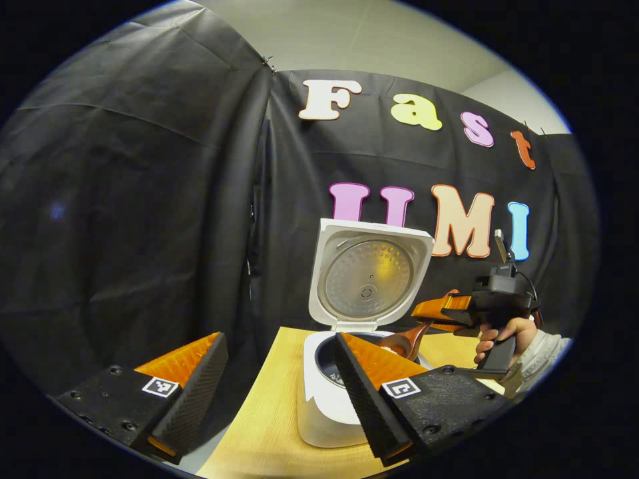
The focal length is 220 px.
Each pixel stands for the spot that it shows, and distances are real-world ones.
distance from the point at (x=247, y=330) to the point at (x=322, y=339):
532 millimeters.
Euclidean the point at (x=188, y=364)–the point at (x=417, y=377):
118 millimeters.
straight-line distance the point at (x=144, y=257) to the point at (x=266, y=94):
880 millimeters.
